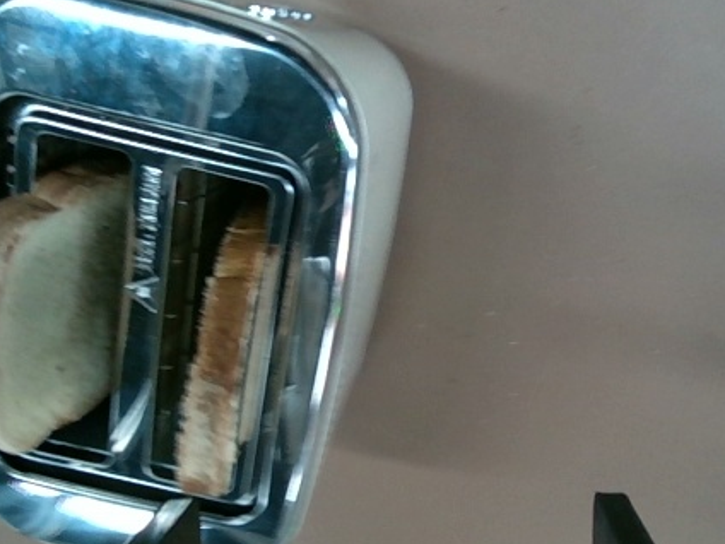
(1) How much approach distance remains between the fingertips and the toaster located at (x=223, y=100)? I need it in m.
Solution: 0.071 m along the approach axis.
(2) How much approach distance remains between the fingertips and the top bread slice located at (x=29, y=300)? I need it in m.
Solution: 0.069 m along the approach axis.
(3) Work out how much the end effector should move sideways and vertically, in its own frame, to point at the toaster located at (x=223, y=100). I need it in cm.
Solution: The alignment correction needed for the toaster located at (x=223, y=100) in the end effector's frame is 6.5 cm left and 11.1 cm up.
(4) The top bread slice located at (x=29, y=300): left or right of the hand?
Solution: It's left for the top bread slice located at (x=29, y=300).
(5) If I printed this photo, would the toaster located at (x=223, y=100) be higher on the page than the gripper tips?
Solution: Yes.
